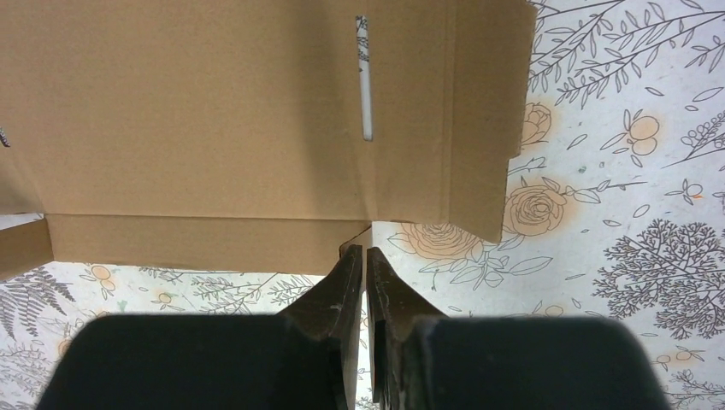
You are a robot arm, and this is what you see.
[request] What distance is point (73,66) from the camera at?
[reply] 168 millimeters
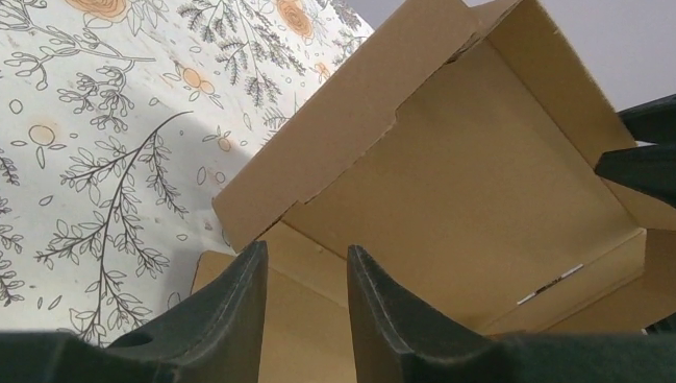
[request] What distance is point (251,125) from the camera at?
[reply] 263 millimeters
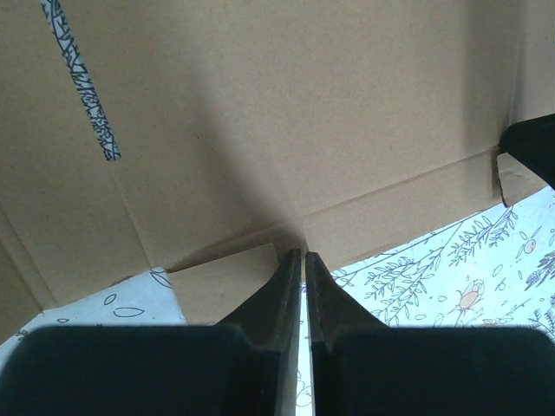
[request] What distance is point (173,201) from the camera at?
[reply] 130 millimeters
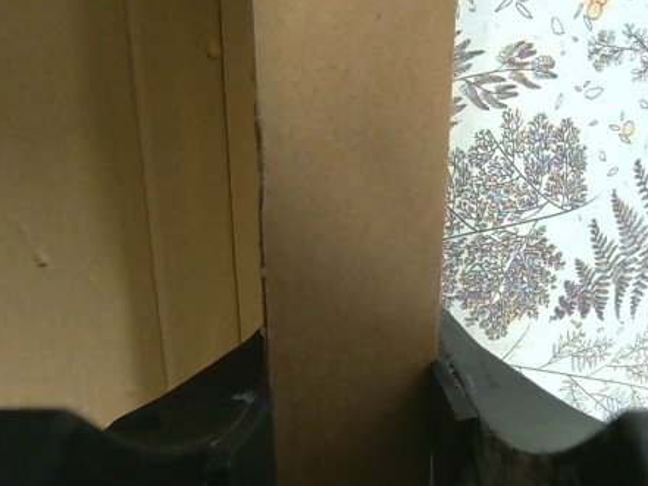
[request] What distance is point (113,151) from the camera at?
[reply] 200 millimeters
